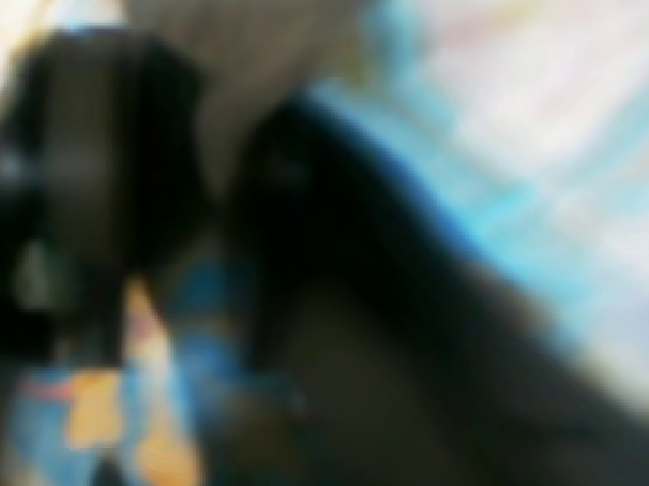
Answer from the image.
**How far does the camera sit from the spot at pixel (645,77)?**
11.0 centimetres.

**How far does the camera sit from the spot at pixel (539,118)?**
11.5 centimetres.

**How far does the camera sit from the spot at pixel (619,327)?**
11.9 centimetres.

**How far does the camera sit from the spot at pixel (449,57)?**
11.7 centimetres.

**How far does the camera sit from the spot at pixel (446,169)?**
12.1 centimetres.

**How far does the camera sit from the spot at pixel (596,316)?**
11.9 centimetres.

